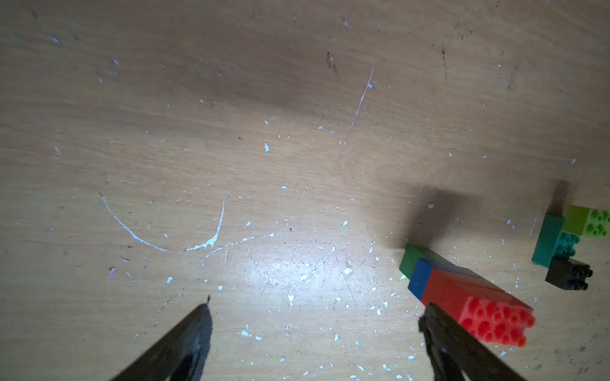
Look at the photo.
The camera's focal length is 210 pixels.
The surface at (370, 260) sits 24.1 cm from the camera.
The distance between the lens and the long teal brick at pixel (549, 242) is 27.2 cm.
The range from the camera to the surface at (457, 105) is 22.8 cm.
